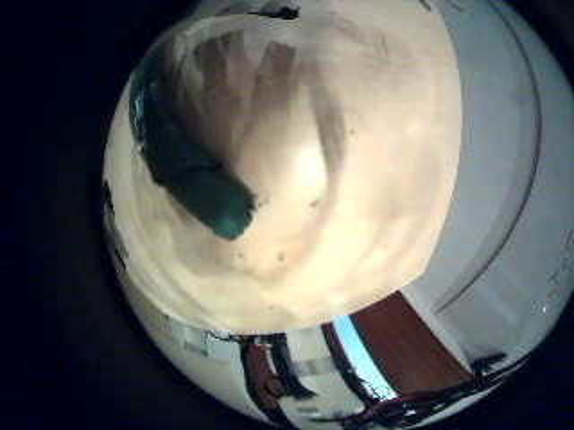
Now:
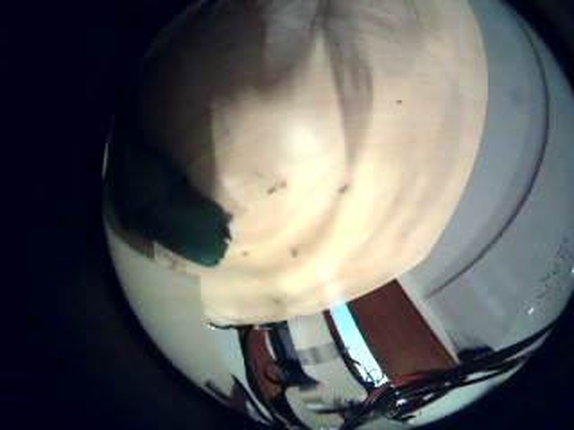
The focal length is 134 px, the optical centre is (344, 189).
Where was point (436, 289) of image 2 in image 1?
[447, 302]
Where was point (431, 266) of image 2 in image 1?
[439, 279]
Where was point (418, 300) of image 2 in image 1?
[426, 314]
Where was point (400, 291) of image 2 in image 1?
[410, 307]
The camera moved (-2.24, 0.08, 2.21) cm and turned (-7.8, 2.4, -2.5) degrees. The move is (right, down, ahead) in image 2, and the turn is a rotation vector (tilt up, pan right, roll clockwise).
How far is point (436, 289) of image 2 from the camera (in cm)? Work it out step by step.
Match in image 1: (447, 302)
Lens distortion: too large to triangulate
Estimated depth ~ 79.6 cm
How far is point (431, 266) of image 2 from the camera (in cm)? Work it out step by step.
Match in image 1: (439, 279)
Lens distortion: too large to triangulate
Estimated depth ~ 85.9 cm
